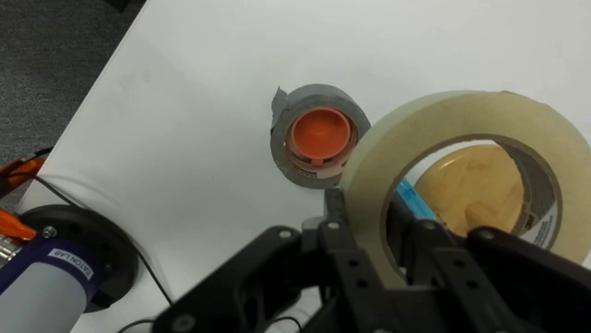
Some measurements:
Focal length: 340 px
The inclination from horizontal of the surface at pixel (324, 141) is 23 degrees.
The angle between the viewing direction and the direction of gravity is 24 degrees.
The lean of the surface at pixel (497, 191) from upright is 86 degrees.
